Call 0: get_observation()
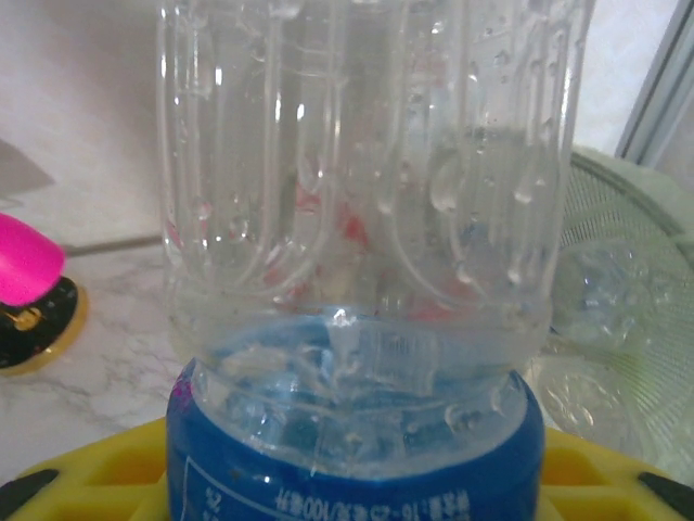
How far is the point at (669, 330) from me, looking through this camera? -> 208 mm
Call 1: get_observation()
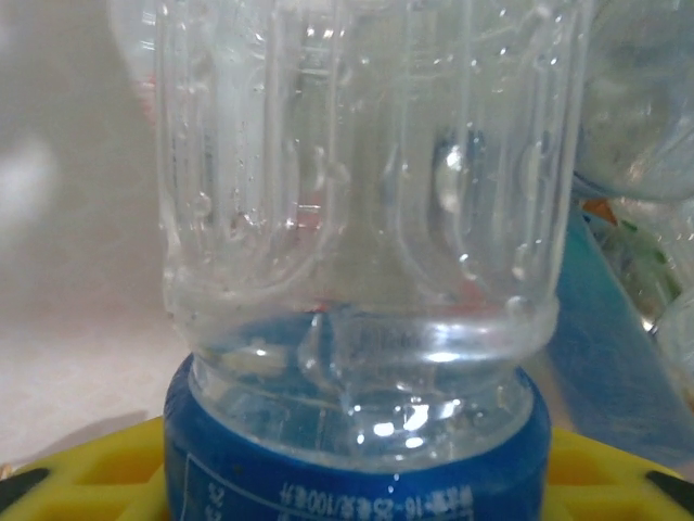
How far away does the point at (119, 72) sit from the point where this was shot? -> 333 mm
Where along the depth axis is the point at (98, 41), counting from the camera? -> 314 mm
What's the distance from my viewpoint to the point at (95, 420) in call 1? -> 560 mm
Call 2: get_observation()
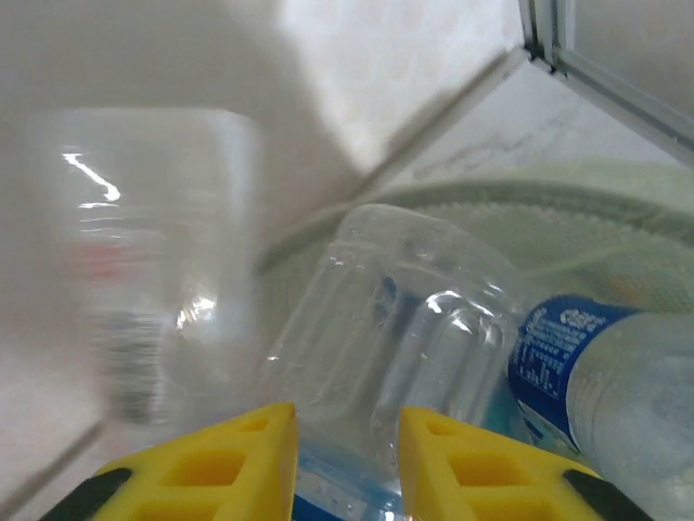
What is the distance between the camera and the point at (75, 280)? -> 395 mm
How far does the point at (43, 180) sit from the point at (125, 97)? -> 89 mm
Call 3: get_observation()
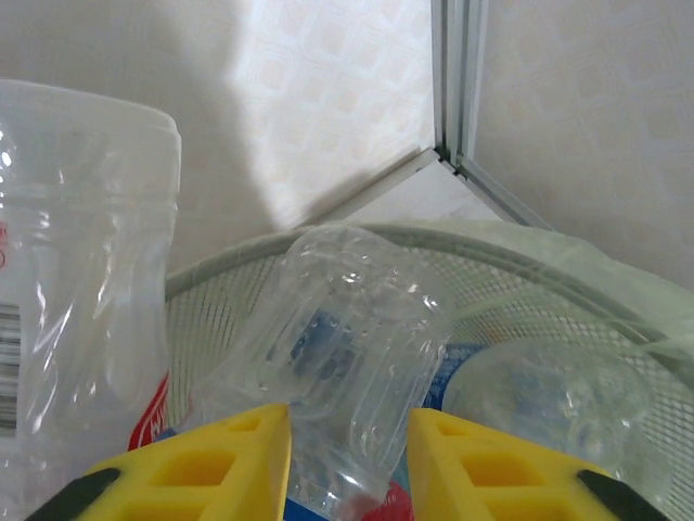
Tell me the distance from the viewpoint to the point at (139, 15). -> 283 mm
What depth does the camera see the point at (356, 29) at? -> 383 mm
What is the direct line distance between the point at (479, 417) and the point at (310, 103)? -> 358 mm
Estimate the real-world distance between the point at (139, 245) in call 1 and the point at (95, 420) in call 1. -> 284 mm
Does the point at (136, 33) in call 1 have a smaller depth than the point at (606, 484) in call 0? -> No
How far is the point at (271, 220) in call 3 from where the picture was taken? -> 501 mm
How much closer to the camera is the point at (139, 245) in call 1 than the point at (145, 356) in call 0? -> 124 mm
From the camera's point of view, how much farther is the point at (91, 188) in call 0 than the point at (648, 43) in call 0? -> 135 mm
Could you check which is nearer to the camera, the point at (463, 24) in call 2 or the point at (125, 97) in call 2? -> The point at (125, 97) in call 2
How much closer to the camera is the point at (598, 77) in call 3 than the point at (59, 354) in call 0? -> 236 mm
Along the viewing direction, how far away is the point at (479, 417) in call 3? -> 127 mm
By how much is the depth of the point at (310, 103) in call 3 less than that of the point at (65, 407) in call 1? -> 101 mm
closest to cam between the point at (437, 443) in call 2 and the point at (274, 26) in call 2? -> The point at (437, 443) in call 2
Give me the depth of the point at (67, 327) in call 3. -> 101 mm
